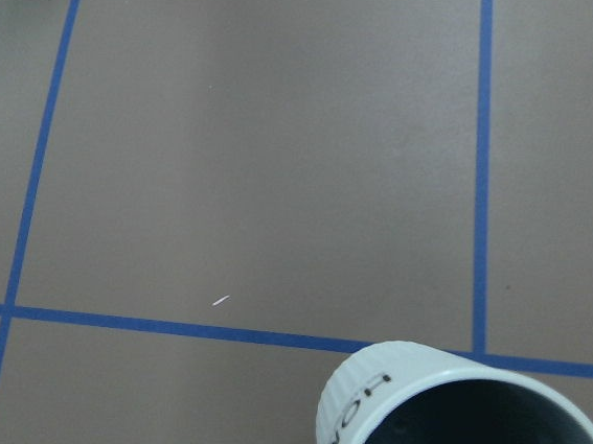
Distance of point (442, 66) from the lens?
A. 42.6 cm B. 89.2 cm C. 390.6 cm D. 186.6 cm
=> A
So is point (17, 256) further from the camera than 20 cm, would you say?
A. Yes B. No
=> A
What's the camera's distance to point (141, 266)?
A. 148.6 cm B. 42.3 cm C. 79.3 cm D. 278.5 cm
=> B
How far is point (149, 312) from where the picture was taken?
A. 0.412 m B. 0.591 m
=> A
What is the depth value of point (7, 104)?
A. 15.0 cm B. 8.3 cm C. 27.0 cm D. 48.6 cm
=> D
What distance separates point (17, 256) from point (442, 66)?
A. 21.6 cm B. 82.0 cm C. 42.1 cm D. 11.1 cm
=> C
